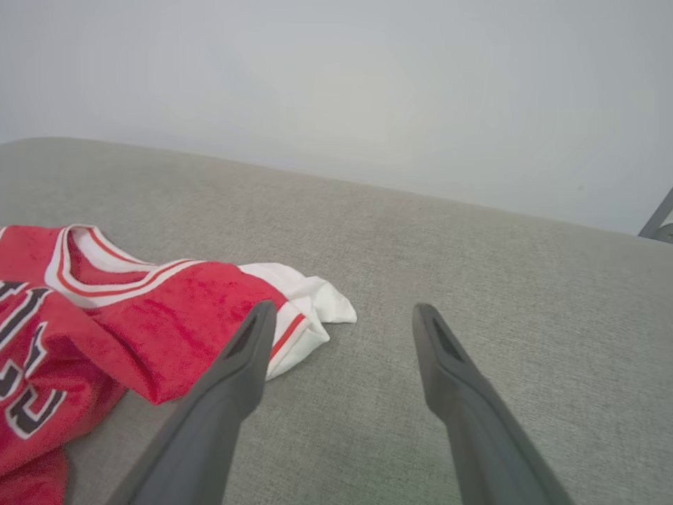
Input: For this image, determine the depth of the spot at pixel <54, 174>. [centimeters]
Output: 40.9 cm
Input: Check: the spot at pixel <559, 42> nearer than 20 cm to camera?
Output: No
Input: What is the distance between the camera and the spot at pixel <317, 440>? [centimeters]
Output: 18.1 cm
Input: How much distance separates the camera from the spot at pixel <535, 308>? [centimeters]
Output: 24.0 cm
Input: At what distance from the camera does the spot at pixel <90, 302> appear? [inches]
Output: 8.4 in
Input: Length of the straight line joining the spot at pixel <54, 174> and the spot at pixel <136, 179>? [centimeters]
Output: 11.9 cm
